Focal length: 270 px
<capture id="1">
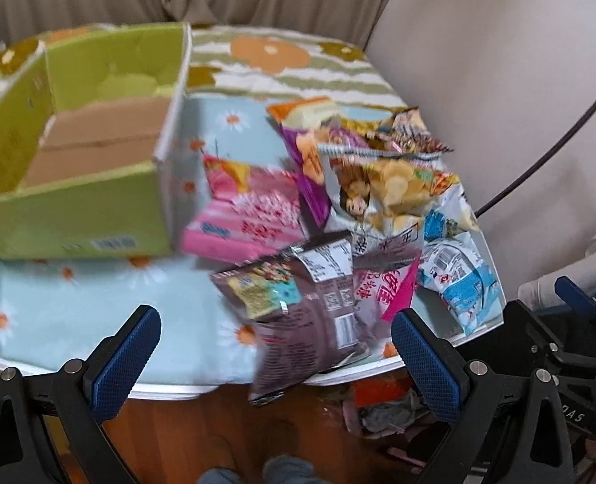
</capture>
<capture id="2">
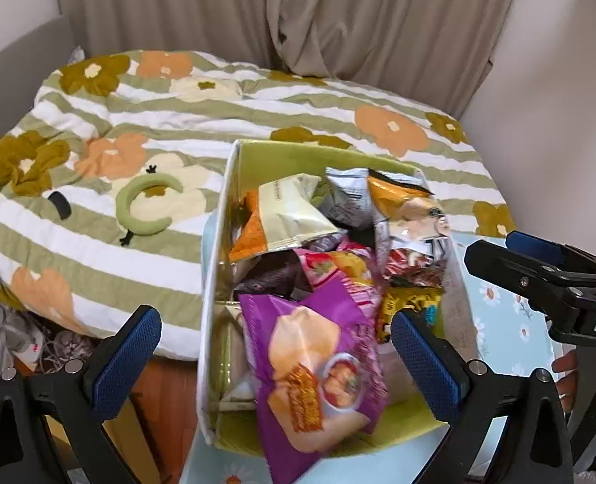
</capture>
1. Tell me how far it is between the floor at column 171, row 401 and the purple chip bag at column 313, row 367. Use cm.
88.5 cm
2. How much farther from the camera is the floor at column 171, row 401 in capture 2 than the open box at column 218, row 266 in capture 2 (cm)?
53.0 cm
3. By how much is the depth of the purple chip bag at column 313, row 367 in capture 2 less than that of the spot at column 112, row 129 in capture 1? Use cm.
15.2 cm
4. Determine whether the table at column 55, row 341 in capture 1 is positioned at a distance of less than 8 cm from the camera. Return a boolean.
False
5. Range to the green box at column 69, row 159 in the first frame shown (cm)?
25.9 cm
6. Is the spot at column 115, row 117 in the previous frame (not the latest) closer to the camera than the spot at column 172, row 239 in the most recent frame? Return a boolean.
True
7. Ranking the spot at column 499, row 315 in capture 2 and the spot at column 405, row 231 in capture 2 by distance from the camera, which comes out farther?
The spot at column 499, row 315 in capture 2
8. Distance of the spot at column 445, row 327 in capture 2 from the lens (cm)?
26.6 cm
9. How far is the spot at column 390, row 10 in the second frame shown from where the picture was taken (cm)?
85.8 cm
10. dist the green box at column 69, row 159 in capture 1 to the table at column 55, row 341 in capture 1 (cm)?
24.0 cm
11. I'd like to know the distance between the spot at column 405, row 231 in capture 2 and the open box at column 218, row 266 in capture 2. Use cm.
17.0 cm
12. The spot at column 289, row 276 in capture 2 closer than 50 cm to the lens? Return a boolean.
True
